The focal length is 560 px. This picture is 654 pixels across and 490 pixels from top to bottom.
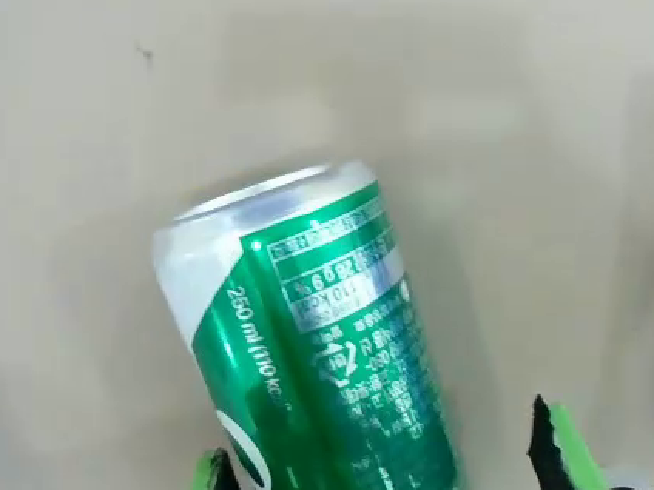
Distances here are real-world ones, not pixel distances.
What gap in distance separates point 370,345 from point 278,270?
2.4 cm

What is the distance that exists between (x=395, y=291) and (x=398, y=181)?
4.5 cm

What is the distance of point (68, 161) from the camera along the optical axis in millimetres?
147

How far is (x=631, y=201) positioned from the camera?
0.15 metres

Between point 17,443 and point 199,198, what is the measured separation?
0.11 m

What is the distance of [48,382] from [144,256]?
0.06m

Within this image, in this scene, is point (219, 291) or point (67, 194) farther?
point (67, 194)

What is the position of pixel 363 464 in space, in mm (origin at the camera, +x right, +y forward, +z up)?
(7, 109, -46)

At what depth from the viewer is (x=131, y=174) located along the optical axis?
148 millimetres

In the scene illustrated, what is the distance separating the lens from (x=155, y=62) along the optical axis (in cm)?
14.3

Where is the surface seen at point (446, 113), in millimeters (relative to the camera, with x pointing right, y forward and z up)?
(32, 146, 36)

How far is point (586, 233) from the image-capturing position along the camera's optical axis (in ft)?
0.50

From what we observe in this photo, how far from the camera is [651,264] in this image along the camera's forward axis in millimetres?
153

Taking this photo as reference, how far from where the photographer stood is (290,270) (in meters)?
0.10

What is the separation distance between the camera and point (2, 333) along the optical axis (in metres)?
0.16

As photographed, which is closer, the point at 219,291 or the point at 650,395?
the point at 219,291

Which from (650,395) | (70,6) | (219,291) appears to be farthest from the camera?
(650,395)

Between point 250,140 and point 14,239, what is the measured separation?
7.8 centimetres

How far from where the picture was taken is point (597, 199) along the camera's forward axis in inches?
5.90

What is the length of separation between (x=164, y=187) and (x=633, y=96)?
13.7 cm

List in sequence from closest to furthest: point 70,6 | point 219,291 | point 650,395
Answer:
point 219,291, point 70,6, point 650,395

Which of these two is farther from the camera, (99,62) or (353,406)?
(99,62)

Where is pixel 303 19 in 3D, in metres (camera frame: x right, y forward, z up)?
(-0.007, 0.141, 0.061)
